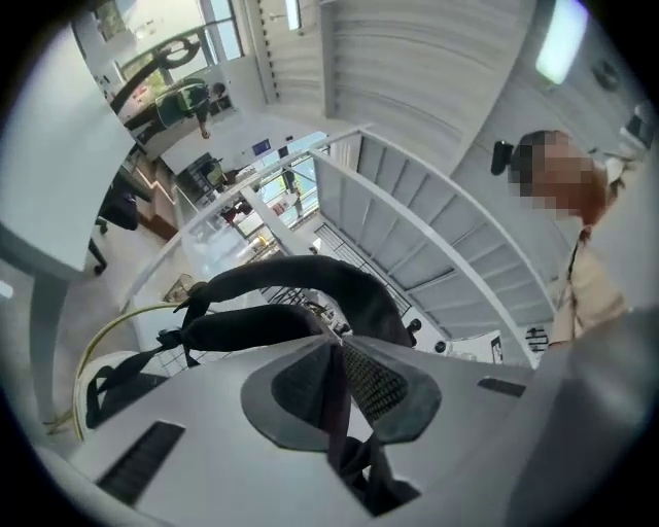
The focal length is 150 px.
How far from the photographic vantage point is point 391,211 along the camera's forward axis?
0.619 metres

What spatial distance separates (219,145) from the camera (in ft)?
7.795

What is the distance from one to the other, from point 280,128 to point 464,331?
4989 mm

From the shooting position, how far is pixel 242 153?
2954 millimetres

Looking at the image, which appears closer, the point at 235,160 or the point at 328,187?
the point at 328,187

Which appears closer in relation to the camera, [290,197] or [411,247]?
[411,247]

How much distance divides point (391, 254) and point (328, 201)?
559 mm

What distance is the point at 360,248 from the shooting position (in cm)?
117.2

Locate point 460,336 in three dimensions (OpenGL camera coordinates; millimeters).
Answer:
(873, -510, -819)

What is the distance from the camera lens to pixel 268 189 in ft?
15.045

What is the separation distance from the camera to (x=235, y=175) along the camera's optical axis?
3.199 meters

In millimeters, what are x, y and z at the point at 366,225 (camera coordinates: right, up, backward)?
(206, 216, -923)

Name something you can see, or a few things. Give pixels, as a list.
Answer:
- thin black strap (336, 400)
- padded shoulder straps (277, 324)

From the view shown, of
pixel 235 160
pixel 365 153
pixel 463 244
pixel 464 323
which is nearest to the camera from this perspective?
pixel 464 323

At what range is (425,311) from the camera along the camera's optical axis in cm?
99.5

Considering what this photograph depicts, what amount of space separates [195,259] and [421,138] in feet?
7.564

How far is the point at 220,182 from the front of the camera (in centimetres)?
290.6

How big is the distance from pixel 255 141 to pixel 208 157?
124.7 centimetres
